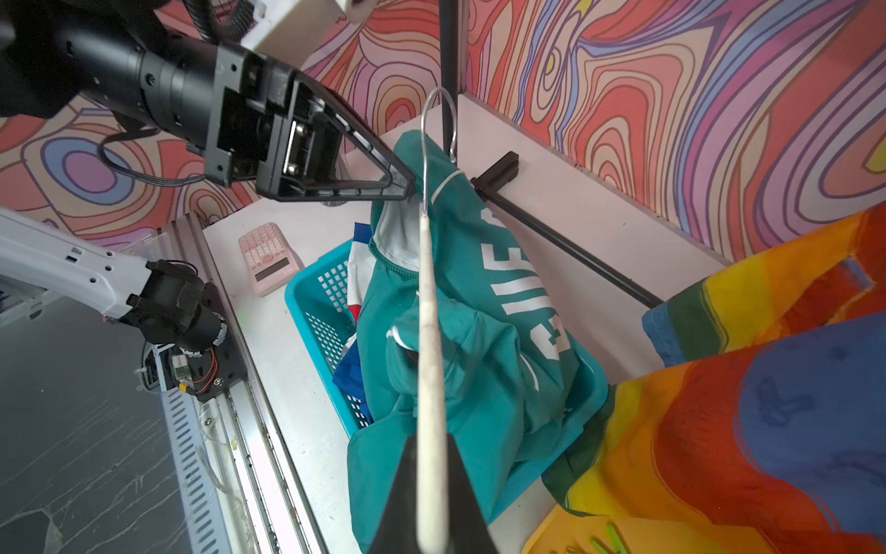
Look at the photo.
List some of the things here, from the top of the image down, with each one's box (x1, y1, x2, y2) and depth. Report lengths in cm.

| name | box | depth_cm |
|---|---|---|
| teal hoodie | [347, 131, 578, 551] | 24.8 |
| pink calculator | [239, 223, 301, 296] | 56.5 |
| turquoise plastic basket | [285, 241, 608, 523] | 45.5 |
| blue garment | [333, 341, 373, 424] | 35.3 |

